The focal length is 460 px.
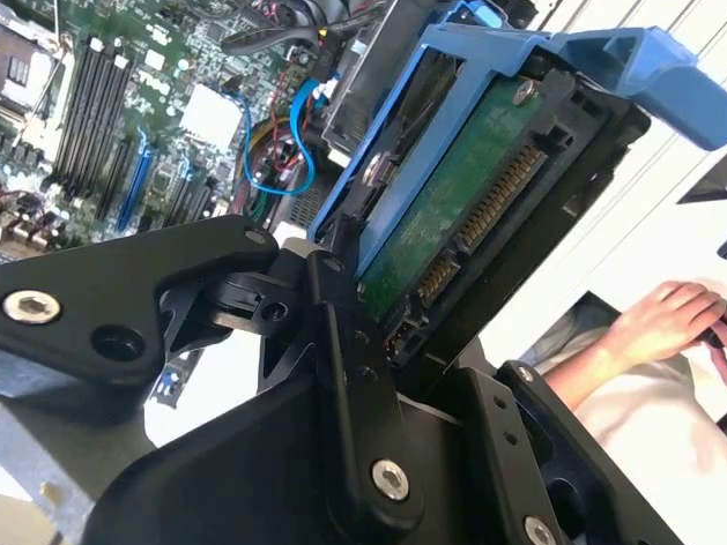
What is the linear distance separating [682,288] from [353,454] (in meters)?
0.719

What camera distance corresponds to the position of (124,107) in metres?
0.403

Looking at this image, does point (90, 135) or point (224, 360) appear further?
point (224, 360)

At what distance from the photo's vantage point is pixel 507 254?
95mm

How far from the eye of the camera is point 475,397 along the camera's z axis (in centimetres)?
9.6

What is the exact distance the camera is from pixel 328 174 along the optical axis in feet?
1.204

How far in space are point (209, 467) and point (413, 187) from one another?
85mm

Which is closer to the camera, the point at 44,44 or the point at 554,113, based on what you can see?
the point at 554,113

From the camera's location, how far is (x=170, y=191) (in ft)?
1.455

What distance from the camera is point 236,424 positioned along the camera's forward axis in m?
0.068

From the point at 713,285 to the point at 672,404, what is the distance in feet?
0.784

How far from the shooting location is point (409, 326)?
0.108m

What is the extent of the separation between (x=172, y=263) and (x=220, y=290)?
0.019 metres

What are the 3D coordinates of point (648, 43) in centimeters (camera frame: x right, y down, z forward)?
(4.6, -3.7, 7.3)

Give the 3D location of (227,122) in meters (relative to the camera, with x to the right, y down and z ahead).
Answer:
(-0.122, -0.134, 0.407)

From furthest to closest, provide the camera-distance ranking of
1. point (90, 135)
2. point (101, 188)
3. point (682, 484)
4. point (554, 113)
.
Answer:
point (682, 484) > point (101, 188) > point (90, 135) > point (554, 113)

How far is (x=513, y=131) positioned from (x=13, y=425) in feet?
0.319

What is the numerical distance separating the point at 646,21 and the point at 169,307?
46.0 cm

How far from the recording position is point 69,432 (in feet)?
0.205

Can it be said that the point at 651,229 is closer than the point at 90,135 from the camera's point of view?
No

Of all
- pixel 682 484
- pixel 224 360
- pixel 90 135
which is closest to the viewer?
pixel 90 135

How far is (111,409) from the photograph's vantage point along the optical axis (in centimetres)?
6.4

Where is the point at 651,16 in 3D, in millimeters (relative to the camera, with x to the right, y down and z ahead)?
(243, -216, 383)
